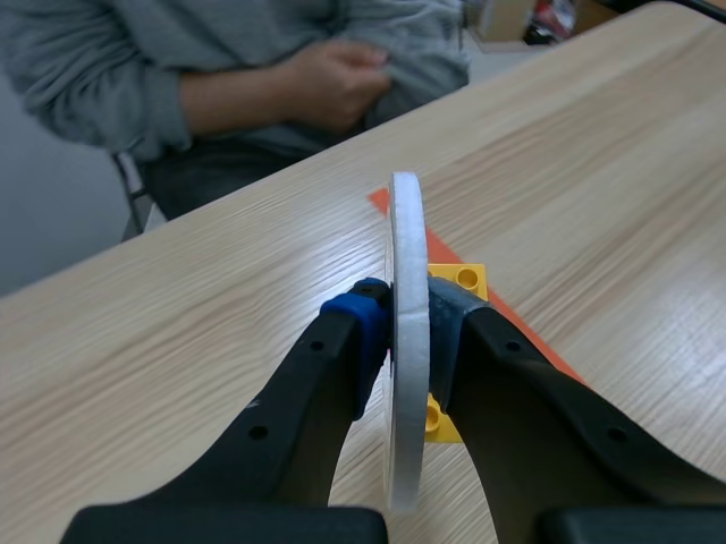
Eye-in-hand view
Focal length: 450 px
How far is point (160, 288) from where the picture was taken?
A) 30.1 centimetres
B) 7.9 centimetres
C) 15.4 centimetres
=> A) 30.1 centimetres
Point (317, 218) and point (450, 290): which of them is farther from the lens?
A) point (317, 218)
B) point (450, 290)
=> A) point (317, 218)
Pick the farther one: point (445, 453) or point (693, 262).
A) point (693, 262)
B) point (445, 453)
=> A) point (693, 262)
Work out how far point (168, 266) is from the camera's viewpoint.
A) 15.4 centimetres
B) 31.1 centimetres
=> B) 31.1 centimetres
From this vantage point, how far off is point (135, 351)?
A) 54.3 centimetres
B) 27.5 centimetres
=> B) 27.5 centimetres
